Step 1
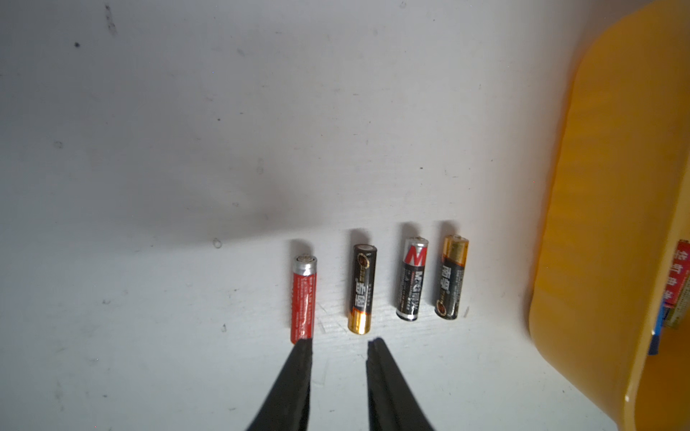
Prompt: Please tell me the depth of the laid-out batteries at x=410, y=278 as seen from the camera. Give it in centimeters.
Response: 14.5

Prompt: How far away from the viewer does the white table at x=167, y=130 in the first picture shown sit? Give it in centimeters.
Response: 12.2

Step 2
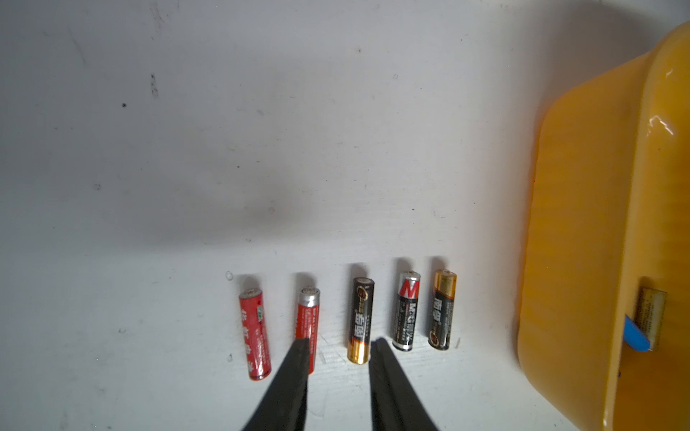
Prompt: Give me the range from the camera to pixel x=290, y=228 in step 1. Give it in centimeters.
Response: 14.0

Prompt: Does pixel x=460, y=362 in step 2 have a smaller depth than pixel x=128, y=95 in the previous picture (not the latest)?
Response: Nope.

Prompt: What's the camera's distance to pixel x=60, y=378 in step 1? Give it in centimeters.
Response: 13.1

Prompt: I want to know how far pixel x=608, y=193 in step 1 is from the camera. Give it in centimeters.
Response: 12.5

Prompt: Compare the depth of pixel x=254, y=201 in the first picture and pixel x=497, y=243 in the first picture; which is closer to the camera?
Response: pixel x=254, y=201 in the first picture

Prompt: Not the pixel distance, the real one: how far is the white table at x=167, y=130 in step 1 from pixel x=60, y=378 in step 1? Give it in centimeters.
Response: 14.0

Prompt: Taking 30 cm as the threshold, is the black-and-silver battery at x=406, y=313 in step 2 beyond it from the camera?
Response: Nope.

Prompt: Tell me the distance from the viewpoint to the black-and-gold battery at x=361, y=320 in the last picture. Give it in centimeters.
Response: 15.1

